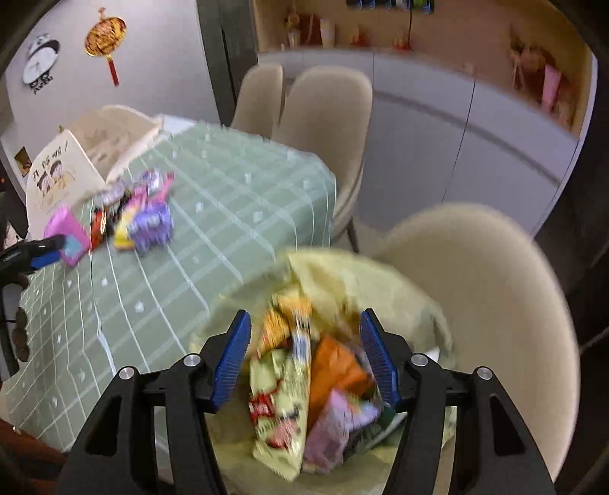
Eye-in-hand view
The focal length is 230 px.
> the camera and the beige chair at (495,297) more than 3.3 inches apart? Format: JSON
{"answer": true}
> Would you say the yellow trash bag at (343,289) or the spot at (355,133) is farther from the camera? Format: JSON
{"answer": "spot at (355,133)"}
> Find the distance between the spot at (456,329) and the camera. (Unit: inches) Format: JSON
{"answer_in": 7}
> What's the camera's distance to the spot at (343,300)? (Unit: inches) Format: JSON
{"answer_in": 8}
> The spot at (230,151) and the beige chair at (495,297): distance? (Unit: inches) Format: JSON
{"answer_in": 20}
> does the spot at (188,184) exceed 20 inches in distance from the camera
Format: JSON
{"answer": false}
